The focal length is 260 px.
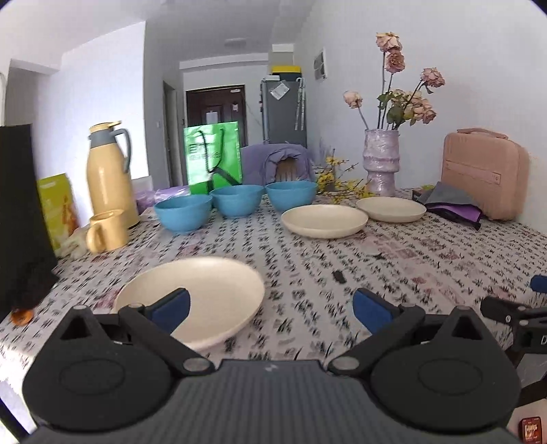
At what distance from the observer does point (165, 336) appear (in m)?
0.071

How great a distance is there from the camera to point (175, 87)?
3.793 meters

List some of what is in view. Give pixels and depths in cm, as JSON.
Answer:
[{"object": "green bag", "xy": [214, 157], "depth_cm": 75.9}, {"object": "pink case", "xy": [482, 174], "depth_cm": 53.5}, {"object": "yellow thermos", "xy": [109, 171], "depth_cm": 57.6}]

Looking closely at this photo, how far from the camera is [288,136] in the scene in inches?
127.37

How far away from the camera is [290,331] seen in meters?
0.264

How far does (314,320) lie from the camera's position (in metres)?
0.279

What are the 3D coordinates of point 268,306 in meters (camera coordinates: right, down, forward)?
(-0.005, 0.099, 0.312)

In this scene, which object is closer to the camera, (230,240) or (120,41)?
(230,240)

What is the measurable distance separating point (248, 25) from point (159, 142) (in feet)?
6.757

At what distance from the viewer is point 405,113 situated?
699 millimetres

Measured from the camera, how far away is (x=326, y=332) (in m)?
0.257

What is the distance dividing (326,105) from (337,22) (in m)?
0.898

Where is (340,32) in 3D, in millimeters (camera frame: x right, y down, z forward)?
(562, -1612, 1603)

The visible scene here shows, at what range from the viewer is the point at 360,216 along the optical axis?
56.4cm

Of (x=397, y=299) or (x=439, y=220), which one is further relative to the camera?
(x=439, y=220)

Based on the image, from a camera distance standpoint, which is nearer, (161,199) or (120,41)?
(161,199)

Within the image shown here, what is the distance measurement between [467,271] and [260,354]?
355 mm

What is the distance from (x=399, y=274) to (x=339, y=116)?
200.0 centimetres
